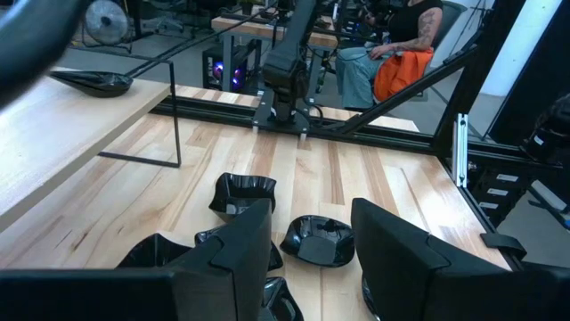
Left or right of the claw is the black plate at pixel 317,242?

Pretty sure it's right.

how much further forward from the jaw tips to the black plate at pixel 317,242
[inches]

Roughly 8.6 inches.

